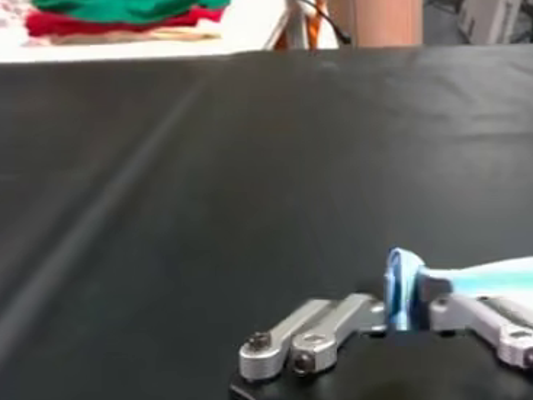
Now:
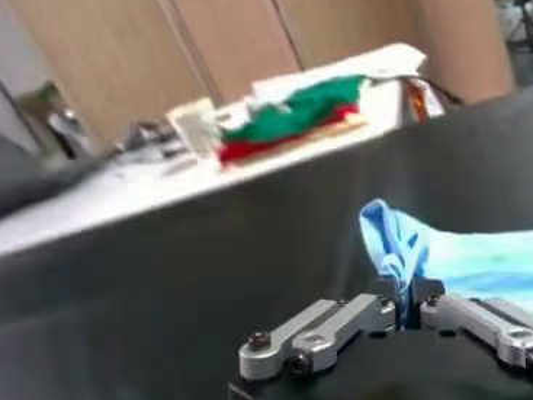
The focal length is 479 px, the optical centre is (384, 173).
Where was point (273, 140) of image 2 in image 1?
[101, 23]
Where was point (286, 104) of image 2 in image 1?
out of view
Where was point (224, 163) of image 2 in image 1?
[32, 35]
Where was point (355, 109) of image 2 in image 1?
[215, 16]
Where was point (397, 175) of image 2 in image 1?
[223, 107]
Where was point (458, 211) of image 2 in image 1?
[265, 170]
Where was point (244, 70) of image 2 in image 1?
out of view
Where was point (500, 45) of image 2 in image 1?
out of view
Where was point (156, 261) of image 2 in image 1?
out of view
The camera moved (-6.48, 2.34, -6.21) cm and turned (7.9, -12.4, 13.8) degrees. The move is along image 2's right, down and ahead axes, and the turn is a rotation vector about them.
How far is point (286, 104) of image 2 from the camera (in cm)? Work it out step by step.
In image 1: out of view, so can't triangulate
Estimated depth: about 76.1 cm
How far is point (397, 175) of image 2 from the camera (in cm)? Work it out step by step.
In image 1: (223, 107)
Lens distortion: small
Corrected for the turn = (223, 107) rotated by (-7.9, 12.4, -13.8) degrees = (329, 201)
Disparity in x = 329 - 397 = -68 px
Pixels from centre = 329 - 384 = -55 px
Depth = (focal length * move right - pixels from centre * move ahead) / disparity = (479 * (-6.48) - (-55) * (-6.21)) / (-68) = (-3103.92 - 341.55) / (-68) = -3445.47 / (-68) = 50.7 cm
